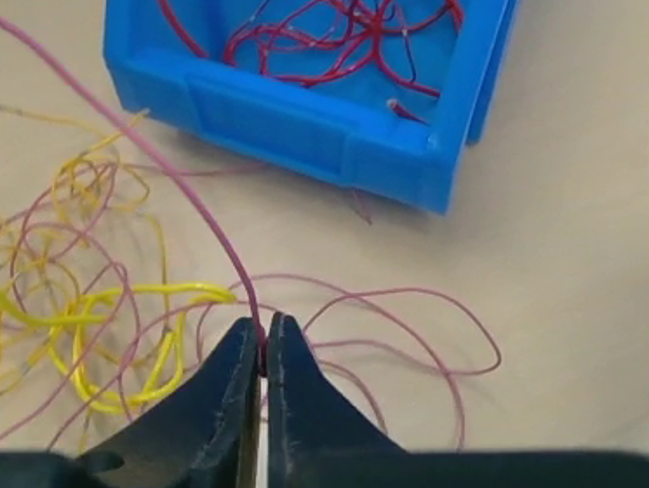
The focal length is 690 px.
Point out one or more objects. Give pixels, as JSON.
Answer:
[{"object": "thin red wire", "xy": [160, 159]}]

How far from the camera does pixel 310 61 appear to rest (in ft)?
1.14

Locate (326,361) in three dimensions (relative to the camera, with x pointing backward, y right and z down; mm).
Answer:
(-260, 0, 44)

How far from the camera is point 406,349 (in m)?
0.26

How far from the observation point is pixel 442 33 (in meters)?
0.36

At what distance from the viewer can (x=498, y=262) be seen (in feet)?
0.93

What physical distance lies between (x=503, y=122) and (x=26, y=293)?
22.6 cm

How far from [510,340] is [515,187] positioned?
7.5cm

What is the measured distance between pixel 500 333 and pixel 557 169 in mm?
88

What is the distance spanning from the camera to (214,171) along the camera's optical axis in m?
0.31

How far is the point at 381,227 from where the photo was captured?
11.60 inches

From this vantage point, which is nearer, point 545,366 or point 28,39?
point 545,366

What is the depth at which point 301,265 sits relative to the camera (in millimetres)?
285

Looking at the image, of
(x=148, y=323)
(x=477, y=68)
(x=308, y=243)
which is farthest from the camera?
(x=308, y=243)

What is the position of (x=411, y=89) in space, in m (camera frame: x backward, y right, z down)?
(-0.331, 0.041, -0.074)

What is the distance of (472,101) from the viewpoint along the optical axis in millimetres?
234

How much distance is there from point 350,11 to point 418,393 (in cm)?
20.3
